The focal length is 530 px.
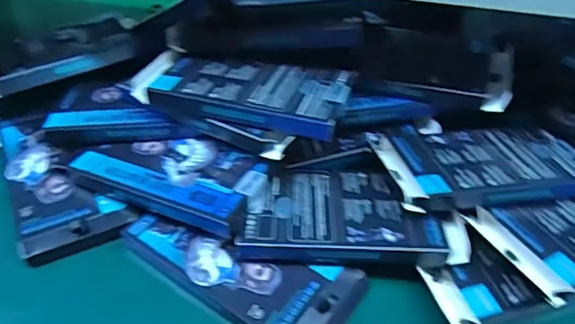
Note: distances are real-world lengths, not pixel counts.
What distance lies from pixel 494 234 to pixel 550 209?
0.188 ft

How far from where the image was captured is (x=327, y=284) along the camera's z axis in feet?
1.329

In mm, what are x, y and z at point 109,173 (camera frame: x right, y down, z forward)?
(-149, 10, 445)

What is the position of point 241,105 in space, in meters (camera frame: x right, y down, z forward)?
(-0.037, -0.045, 0.430)

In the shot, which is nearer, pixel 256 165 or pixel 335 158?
pixel 256 165

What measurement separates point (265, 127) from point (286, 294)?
0.131 meters

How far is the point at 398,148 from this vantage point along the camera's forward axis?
46.8cm

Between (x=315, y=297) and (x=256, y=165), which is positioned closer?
(x=315, y=297)

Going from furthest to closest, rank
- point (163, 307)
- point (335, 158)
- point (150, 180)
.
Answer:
point (335, 158), point (150, 180), point (163, 307)

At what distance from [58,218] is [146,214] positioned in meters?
0.071

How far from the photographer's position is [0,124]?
51.3 cm

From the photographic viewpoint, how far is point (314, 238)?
406 millimetres

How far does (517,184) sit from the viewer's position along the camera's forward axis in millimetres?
428

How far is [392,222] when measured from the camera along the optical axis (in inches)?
16.55

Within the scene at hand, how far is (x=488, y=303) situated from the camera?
1.295ft

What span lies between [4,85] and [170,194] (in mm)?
198

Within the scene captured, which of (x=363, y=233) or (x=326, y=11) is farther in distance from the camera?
(x=326, y=11)

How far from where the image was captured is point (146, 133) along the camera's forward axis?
47.7 cm

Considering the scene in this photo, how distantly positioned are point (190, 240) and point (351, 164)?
157 mm

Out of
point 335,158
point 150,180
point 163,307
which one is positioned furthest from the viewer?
point 335,158

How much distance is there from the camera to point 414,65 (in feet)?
1.655

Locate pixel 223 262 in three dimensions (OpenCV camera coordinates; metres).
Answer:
(-0.050, 0.078, 0.415)

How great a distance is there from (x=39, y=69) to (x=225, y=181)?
0.214 m
